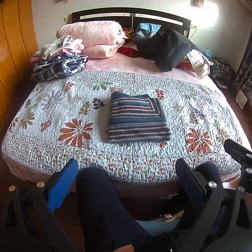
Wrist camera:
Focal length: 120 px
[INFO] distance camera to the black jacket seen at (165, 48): 32 inches
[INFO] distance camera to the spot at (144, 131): 19 inches
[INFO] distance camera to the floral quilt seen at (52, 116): 22 inches
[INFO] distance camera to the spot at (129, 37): 47 inches
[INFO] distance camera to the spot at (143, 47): 41 inches
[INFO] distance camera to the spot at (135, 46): 48 inches
